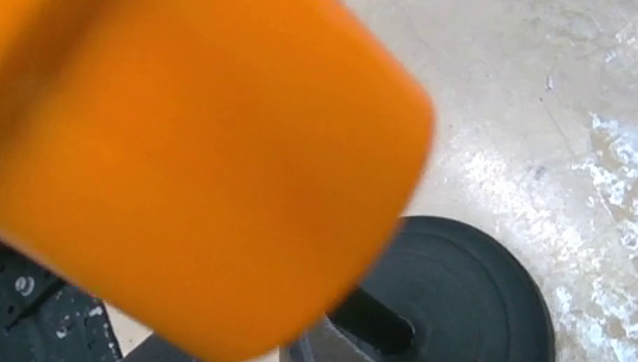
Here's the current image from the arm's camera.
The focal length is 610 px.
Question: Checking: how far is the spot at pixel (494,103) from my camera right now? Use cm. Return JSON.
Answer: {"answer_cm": 29.8}

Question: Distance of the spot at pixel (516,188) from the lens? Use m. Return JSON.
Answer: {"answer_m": 0.275}

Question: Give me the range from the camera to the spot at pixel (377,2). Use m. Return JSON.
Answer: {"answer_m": 0.362}

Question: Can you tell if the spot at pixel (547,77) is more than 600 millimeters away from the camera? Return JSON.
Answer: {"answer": false}

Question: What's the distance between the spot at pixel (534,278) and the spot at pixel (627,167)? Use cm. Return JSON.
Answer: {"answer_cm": 5.7}

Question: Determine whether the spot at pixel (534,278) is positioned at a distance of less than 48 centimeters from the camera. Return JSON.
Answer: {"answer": true}

